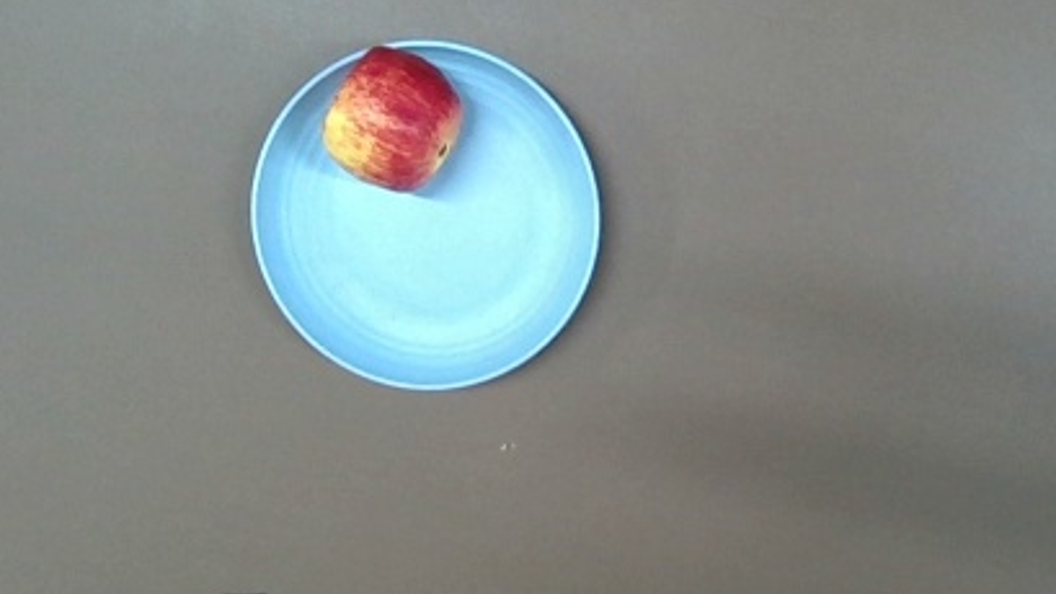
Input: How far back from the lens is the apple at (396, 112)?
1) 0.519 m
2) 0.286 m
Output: 1
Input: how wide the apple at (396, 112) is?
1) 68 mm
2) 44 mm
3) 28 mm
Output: 1
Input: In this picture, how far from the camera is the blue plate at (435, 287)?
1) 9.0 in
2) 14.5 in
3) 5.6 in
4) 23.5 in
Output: 4
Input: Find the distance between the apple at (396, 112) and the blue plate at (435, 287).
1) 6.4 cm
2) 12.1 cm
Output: 2
